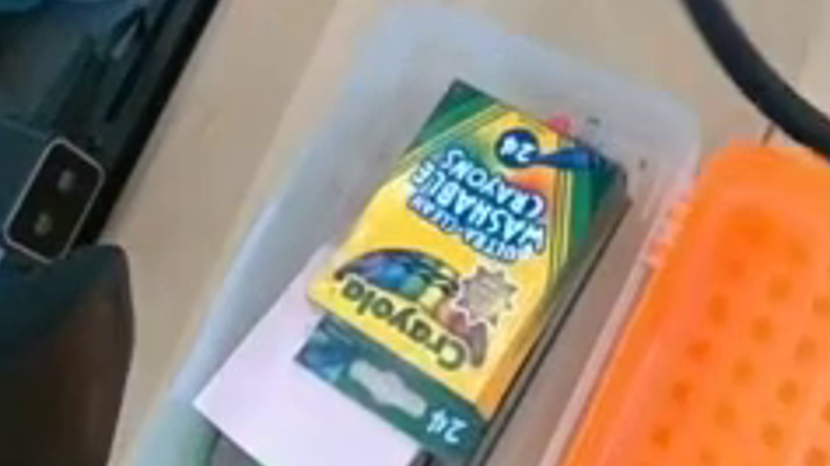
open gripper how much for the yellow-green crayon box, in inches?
2.9 in

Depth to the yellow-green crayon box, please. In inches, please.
15.7 in

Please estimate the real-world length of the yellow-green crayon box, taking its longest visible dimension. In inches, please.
4.7 in

